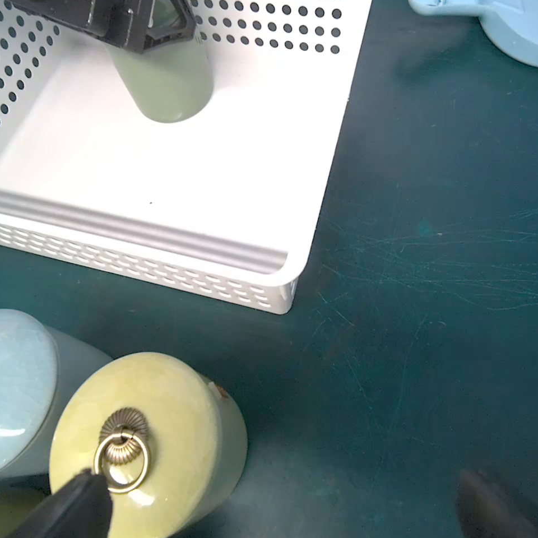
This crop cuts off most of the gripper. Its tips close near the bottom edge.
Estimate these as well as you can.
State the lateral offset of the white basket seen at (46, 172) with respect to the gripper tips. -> 221 mm to the left
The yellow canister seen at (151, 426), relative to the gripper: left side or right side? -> left
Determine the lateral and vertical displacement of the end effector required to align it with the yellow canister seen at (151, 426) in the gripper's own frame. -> 59 mm to the left, 43 mm down
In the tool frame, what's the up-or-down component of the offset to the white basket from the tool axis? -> 19 mm up
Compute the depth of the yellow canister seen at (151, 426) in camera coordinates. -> roughly 174 mm
